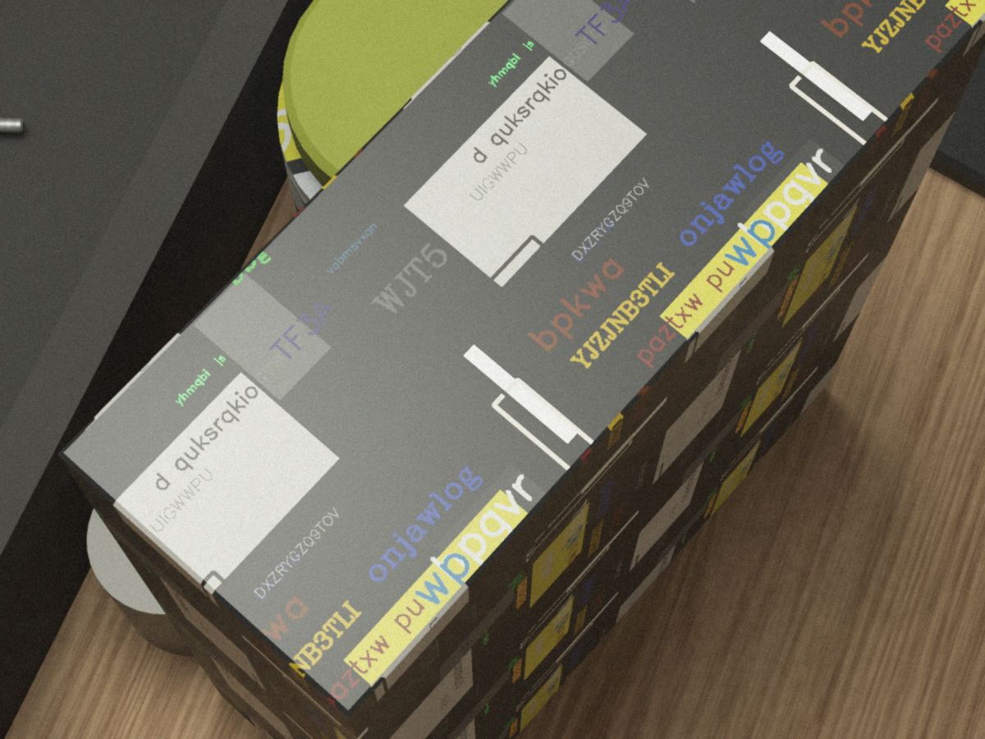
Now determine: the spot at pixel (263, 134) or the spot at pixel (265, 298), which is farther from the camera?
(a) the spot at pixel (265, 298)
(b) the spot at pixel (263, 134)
(b) the spot at pixel (263, 134)
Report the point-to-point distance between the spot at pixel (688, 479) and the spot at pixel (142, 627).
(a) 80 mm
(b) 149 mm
(b) 149 mm
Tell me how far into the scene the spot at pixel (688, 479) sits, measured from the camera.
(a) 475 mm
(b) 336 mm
(a) 475 mm
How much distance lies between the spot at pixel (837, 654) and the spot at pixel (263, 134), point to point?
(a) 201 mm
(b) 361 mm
(a) 201 mm
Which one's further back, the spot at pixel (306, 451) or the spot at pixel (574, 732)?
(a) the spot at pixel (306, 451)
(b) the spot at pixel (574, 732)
(b) the spot at pixel (574, 732)
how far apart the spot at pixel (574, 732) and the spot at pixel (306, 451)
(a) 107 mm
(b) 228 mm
(b) 228 mm
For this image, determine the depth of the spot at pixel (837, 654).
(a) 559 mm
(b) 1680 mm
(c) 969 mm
(a) 559 mm
